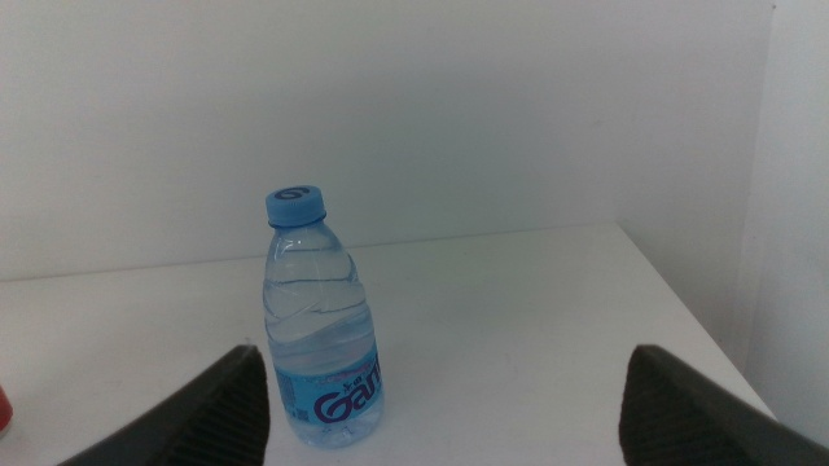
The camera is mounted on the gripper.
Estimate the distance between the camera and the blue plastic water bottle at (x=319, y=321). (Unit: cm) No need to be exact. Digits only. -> 34
